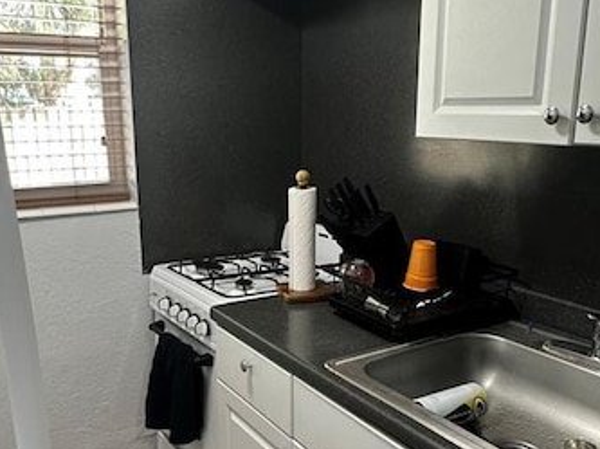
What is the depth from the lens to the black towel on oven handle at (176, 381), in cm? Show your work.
Opposite edges: (178, 338), (172, 443)
Real size across the line of sight ≈ 33.0 cm
Size in pixels = √((178 - 172)² + (443 - 338)²) = 105 px
Focal length ≈ 620 px
Depth = focal length · real size / size in pixels = 620 · 33.0 / 105 = 194.9 cm
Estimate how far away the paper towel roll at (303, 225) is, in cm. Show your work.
Opposite edges: (302, 170), (300, 295)
Real size across the line of sight ≈ 36.3 cm
Size in pixels = √((302 - 300)² + (295 - 170)²) = 125 px
Depth = focal length · real size / size in pixels = 620 · 36.3 / 125 = 180.0 cm
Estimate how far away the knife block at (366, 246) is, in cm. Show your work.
Opposite edges: (323, 225), (400, 225)
Real size across the line of sight ≈ 22.0 cm
Size in pixels = 400 - 323 = 77 px
Depth = focal length · real size / size in pixels = 620 · 22.0 / 77 = 177.1 cm
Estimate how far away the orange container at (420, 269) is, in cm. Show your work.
Opposite edges: (420, 239), (420, 293)
Real size across the line of sight ≈ 14.2 cm
Size in pixels = 293 - 239 = 54 px
Depth = focal length · real size / size in pixels = 620 · 14.2 / 54 = 163.0 cm
